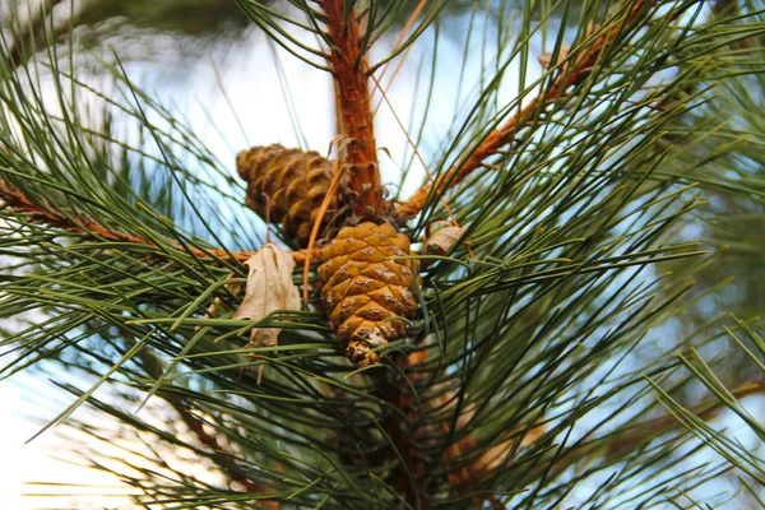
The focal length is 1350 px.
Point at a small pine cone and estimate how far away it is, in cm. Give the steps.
Position in the image: (367, 288)
Edge pixels: (367, 222), (367, 365)
Size in pixels = 365 − 222 = 143 px
Real size ≈ 5.3 cm
Distance from the camera = focal length × real size / size in pixels = 1350 × 5.3 / 143 = 50.0 cm
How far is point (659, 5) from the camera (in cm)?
53.3
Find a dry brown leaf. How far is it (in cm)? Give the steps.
Position in the image: (268, 291)
Edge pixels: (259, 346), (276, 245)
Size in pixels = √((276 − 259)² + (346 − 245)²) = 102 px
Real size ≈ 3.7 cm
Distance from the camera = focal length × real size / size in pixels = 1350 × 3.7 / 102 = 49.0 cm
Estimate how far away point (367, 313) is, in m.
0.489
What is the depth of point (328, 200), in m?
0.547
